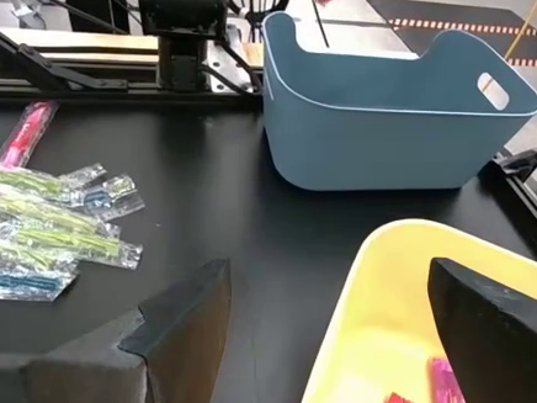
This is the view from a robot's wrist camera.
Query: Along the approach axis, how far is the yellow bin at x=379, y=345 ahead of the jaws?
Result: 0.161 metres.
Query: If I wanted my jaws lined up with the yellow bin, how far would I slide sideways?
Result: Right: 0.058 metres.
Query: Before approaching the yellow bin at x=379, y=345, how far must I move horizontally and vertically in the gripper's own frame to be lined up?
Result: Right: 0.058 metres, then down: 0.156 metres.
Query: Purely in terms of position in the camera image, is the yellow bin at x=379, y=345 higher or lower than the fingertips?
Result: Lower.
